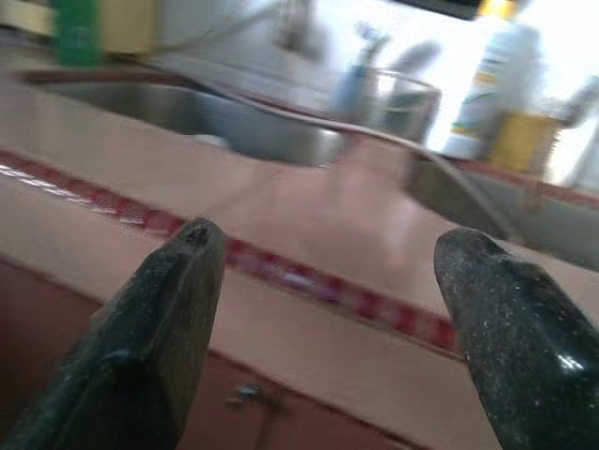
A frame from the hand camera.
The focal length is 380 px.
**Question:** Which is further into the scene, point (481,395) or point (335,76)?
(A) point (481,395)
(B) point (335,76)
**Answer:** B

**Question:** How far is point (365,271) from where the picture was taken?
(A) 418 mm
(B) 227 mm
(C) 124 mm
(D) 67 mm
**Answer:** B

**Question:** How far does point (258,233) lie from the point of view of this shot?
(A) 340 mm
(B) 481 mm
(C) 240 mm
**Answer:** C

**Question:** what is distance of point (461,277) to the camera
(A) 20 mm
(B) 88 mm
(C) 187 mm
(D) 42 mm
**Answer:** B

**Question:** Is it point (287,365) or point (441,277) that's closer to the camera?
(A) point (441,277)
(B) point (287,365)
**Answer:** A

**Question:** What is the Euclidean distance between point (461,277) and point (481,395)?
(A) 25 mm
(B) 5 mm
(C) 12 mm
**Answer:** A

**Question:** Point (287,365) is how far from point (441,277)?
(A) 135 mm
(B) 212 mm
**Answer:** A

